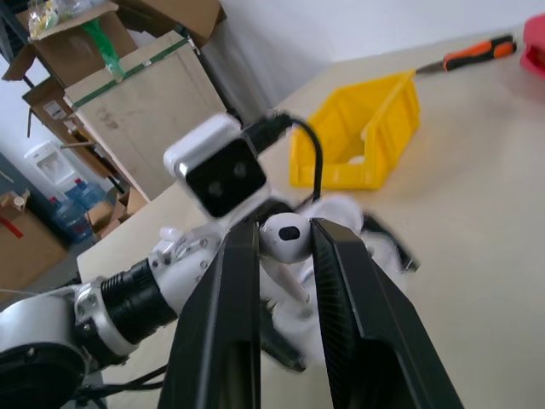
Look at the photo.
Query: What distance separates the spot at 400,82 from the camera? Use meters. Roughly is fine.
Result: About 0.42 meters.
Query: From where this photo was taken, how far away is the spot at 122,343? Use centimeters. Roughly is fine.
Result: The camera is 24 centimeters from the spot at 122,343.
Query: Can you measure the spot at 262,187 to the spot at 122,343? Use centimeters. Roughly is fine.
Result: 15 centimeters or so.
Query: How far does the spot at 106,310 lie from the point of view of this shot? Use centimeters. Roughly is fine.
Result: 23 centimeters or so.
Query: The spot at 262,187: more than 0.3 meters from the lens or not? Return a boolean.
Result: false
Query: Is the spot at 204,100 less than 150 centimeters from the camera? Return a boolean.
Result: true
